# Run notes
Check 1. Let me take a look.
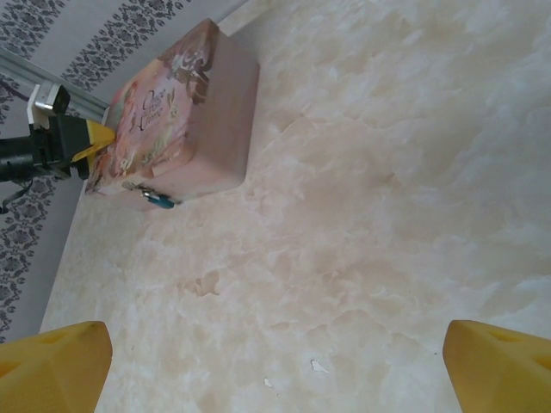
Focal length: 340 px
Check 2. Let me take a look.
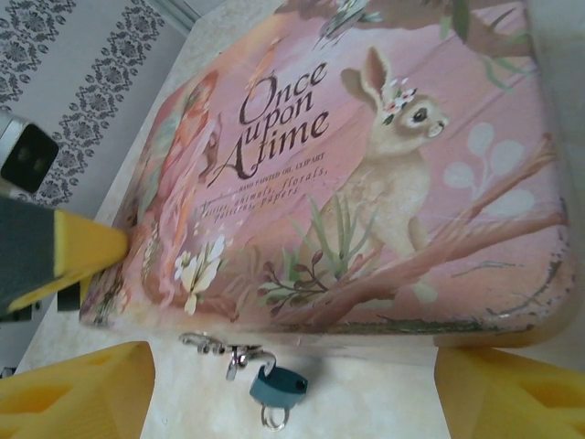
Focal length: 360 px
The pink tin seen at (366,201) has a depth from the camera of 10 centimeters.
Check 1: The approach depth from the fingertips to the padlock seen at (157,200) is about 32 centimeters.
